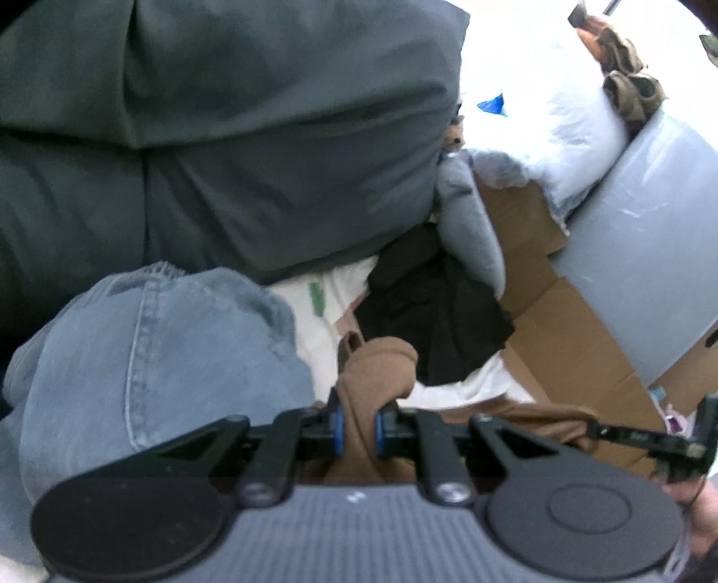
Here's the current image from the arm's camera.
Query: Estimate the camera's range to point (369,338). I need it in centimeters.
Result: 44.5 centimeters.
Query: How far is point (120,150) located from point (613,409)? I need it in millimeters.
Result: They're about 933 millimeters apart.
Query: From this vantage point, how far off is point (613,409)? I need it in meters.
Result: About 0.582 meters from the camera.
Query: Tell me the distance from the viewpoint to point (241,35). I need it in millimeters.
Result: It's about 198 millimeters away.
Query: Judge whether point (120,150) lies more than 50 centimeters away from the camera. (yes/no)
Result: No.
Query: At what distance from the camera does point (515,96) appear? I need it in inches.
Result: About 22.2 inches from the camera.
